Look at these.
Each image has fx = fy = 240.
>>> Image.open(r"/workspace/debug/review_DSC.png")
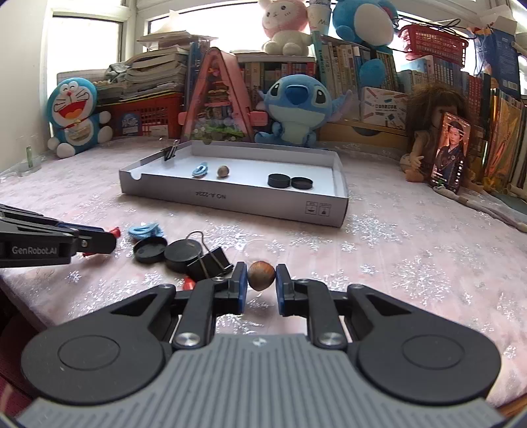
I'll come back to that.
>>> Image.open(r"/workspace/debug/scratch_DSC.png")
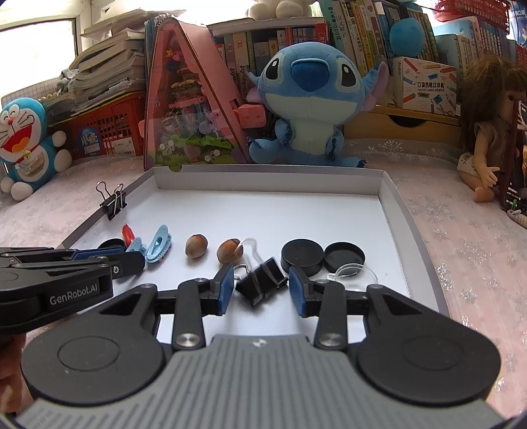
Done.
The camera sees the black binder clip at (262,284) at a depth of 16.0 cm.
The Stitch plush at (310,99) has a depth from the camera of 27.7 cm.
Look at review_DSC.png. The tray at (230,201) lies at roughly 27.5 cm from the camera.
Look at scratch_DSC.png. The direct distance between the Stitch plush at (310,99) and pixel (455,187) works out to 24.6 cm.
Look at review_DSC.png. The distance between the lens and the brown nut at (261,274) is 13.0 cm.
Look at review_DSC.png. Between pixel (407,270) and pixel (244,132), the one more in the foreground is pixel (407,270).
